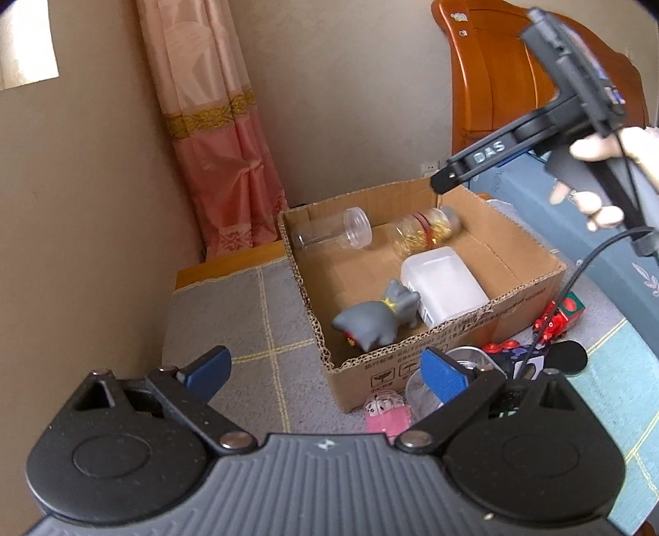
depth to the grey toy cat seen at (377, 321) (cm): 25.4
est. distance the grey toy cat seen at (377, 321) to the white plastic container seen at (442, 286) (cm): 7.5
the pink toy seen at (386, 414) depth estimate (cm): 22.4
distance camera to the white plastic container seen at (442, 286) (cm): 27.4
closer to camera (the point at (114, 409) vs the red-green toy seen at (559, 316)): point at (114, 409)
